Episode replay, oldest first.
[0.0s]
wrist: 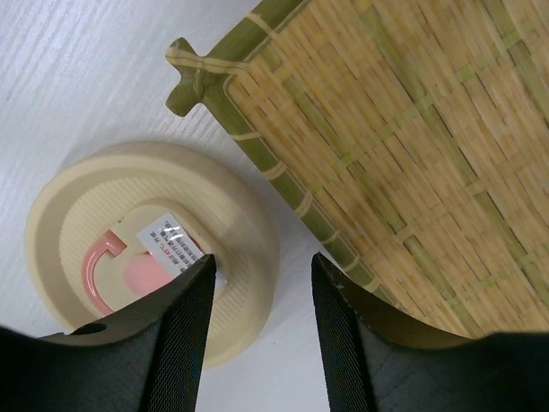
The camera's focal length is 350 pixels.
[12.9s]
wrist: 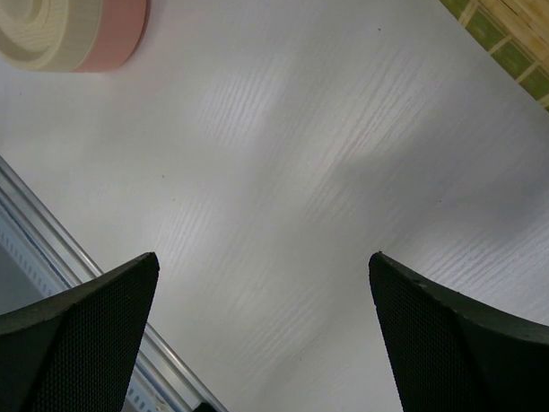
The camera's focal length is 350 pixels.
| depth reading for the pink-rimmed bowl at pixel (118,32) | 24.0 cm |
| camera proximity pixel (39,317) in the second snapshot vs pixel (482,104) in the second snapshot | pixel (39,317) in the second snapshot |
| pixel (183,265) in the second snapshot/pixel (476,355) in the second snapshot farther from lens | pixel (183,265) in the second snapshot |
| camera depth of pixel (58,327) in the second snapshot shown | 7.9 cm |
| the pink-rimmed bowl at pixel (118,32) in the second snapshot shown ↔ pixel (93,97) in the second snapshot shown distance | 8.8 cm |
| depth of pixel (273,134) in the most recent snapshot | 22.7 cm |
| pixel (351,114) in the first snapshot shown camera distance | 13.2 cm |
